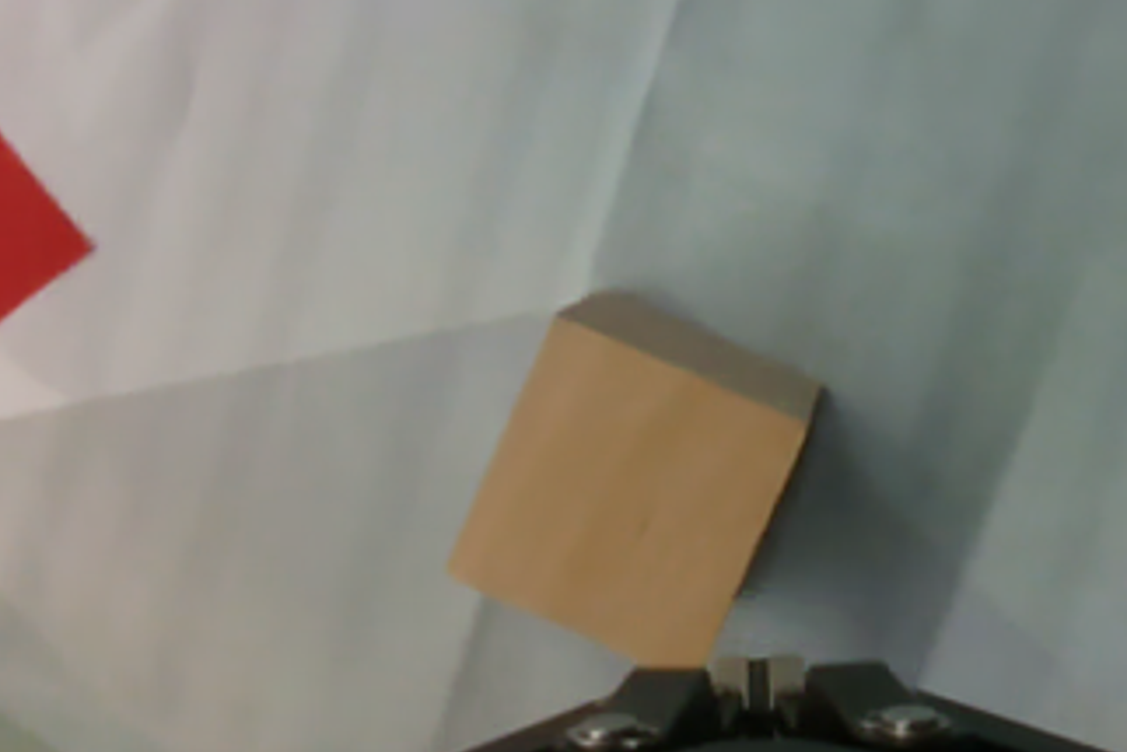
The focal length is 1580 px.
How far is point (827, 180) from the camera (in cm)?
37.7
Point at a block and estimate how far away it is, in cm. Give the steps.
Position in the image: (649, 452)
Opposite edges: (507, 422), (759, 536)
Span in pixels = sqrt((759 - 507)**2 + (536 - 422)**2) = 277 px
Physical span ~ 5.7 cm
Distance = focal length * physical span / span in pixels = 1580 * 5.7 / 277 = 32.5 cm
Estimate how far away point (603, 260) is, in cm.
38.0
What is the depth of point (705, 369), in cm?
33.3
